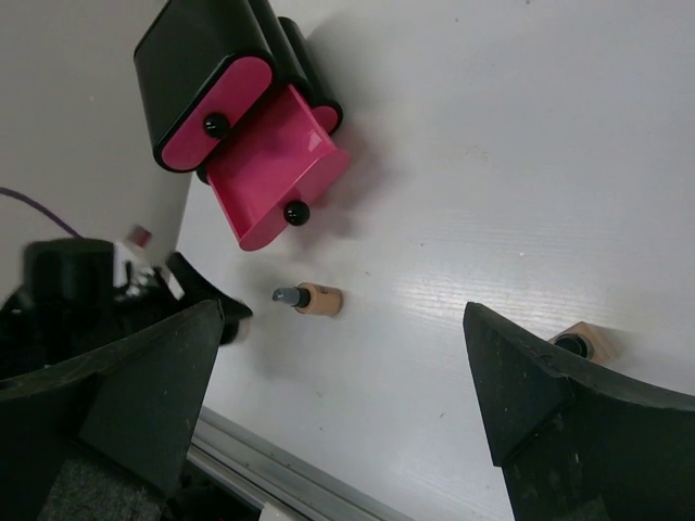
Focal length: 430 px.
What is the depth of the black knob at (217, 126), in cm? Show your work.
True span ~ 2.7 cm
Opposite edges: (207, 116), (225, 134)
Span in the image = sqrt((225 - 207)**2 + (134 - 116)**2) = 25 px
Distance = focal length * true span / span in the image = 430 * 2.7 / 25 = 46.4 cm
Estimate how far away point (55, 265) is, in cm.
36.2
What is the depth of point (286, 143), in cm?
53.1
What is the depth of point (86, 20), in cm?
68.0
